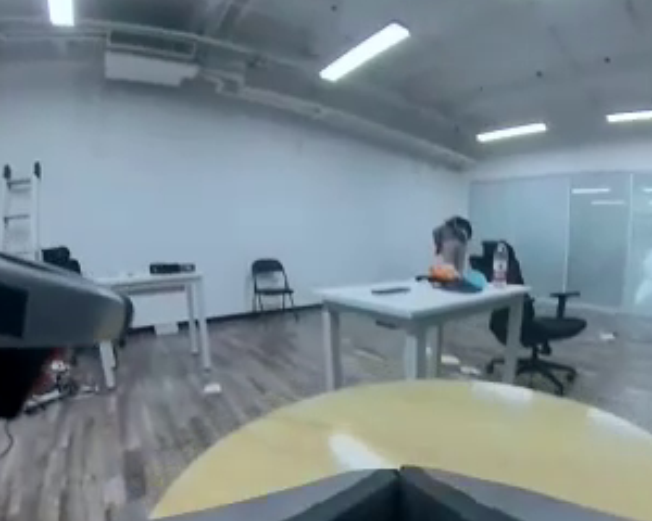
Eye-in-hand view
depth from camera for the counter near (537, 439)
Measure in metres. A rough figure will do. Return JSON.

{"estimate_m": 0.3}

